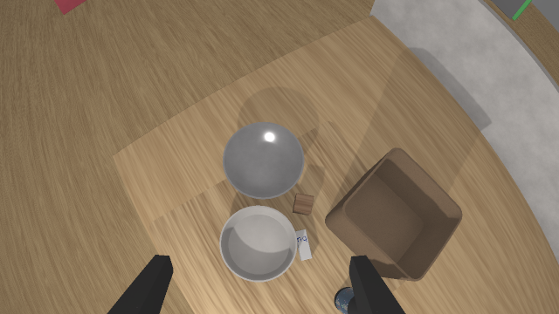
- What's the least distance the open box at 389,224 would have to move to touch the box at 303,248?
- 3.9 cm
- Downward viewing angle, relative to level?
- 70 deg
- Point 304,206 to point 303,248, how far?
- 7.2 cm
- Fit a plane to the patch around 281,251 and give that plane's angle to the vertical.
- 90 deg
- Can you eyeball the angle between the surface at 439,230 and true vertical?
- 0 deg
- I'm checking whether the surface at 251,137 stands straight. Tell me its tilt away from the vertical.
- 42 deg
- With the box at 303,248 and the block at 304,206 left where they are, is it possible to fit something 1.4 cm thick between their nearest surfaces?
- yes
